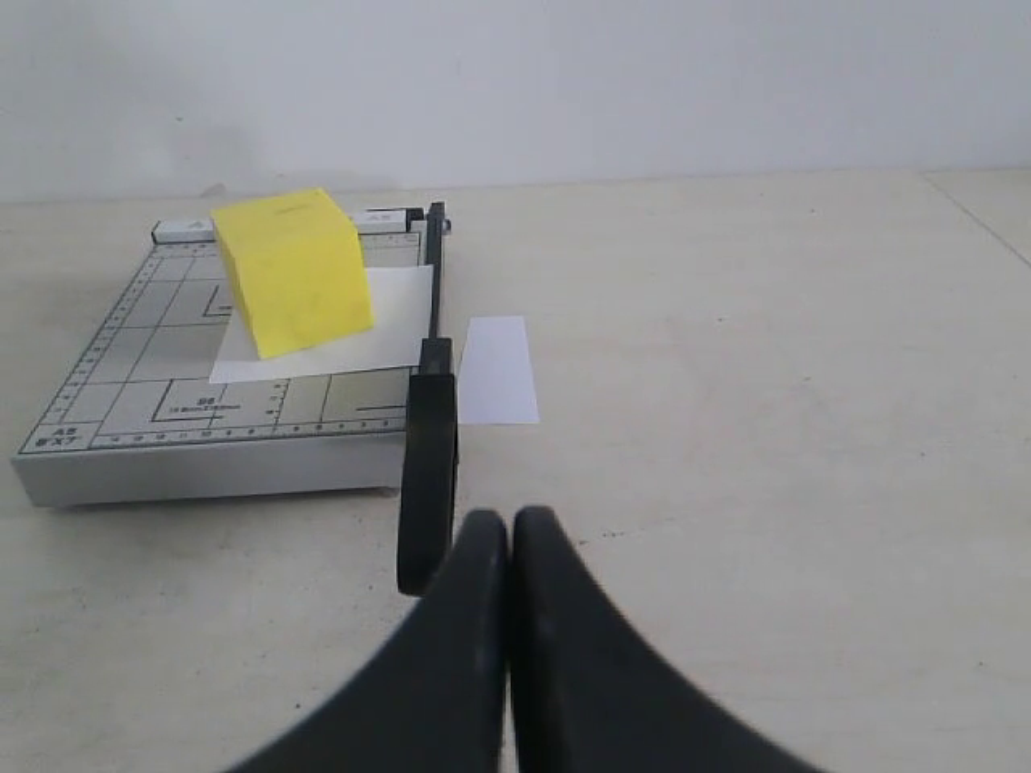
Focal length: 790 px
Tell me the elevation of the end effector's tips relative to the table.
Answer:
The tips are 0.178 m up.
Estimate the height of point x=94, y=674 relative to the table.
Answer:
Its height is 0.000 m.
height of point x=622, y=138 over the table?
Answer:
It's 0.037 m up.
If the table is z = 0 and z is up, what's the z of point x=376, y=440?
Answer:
It's 0.036 m up.
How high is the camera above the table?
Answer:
The camera is at 0.274 m.
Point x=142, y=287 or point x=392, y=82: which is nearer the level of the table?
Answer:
It's point x=142, y=287.
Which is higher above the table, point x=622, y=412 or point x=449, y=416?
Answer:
It's point x=449, y=416.
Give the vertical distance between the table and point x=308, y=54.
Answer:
It's 0.112 m up.
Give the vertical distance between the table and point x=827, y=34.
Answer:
It's 0.113 m up.
